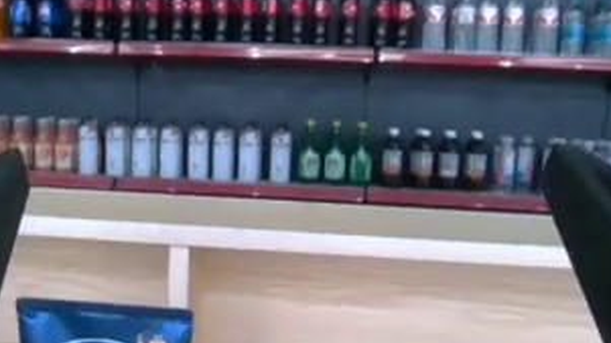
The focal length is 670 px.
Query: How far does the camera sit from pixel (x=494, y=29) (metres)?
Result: Roughly 2.05 meters from the viewpoint.
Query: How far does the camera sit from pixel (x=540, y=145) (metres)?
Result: Roughly 2.12 meters from the viewpoint.
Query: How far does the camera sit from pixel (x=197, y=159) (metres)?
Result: Roughly 2.18 meters from the viewpoint.
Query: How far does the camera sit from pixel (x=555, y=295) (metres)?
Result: Roughly 0.65 meters from the viewpoint.
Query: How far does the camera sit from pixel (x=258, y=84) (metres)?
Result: Roughly 2.28 meters from the viewpoint.
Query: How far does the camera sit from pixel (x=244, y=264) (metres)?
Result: Roughly 0.66 meters from the viewpoint.
